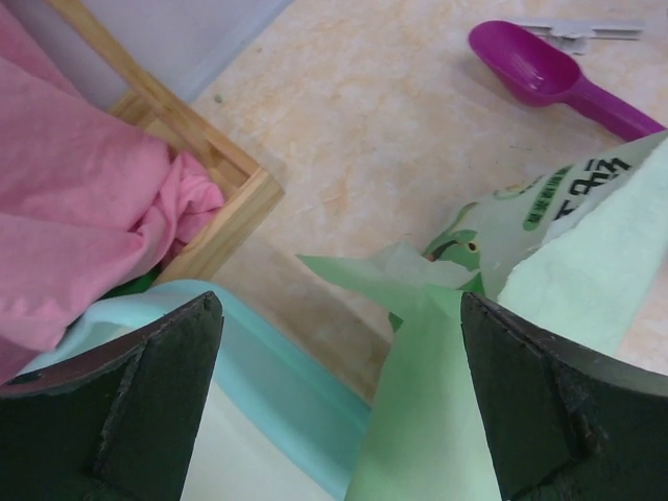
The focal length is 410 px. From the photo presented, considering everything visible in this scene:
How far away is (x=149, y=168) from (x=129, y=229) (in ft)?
0.27

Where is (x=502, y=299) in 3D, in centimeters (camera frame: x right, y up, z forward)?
(7.6, -2.2, 18.8)

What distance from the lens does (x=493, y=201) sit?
0.30m

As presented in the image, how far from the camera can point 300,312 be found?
43.2 cm

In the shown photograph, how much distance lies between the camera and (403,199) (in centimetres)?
44.4

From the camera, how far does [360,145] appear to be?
1.553ft

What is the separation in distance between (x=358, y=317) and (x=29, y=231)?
0.28 metres

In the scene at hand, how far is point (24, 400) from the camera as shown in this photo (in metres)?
0.06

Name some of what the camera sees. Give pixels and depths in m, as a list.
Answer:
- small white clip [578, 33]: 0.446 m

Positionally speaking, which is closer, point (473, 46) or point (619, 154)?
point (619, 154)

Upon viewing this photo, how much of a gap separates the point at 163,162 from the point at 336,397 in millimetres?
329

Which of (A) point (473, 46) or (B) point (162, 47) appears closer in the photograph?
(A) point (473, 46)

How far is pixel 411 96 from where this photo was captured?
1.569 feet

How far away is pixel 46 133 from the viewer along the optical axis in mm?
330

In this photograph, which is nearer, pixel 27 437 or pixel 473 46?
pixel 27 437

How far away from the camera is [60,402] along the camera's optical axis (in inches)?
2.55

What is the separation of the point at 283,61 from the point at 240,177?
0.17 meters

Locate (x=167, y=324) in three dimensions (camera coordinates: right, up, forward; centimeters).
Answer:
(-4.7, -2.0, 11.2)
